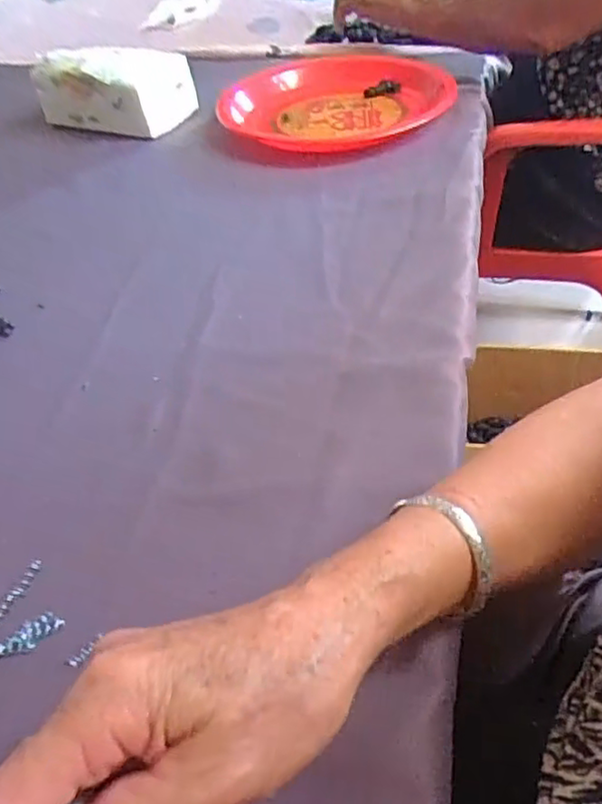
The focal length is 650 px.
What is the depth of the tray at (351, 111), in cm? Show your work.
Opposite edges: (215, 108), (456, 100)
True size ≈ 25.9 cm
Size in the image = sqrt((456 - 215)^2 + (108 - 100)^2) = 241 px
Distance = focal length * true size / size in the image = 650 * 25.9 / 241 = 69.9 cm
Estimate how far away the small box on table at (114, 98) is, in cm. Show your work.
Opposite edges: (33, 84), (197, 96)
True size ≈ 17.9 cm
Size in the image = sqrt((197 - 33)^2 + (96 - 84)^2) = 164 px
Distance = focal length * true size / size in the image = 650 * 17.9 / 164 = 70.9 cm
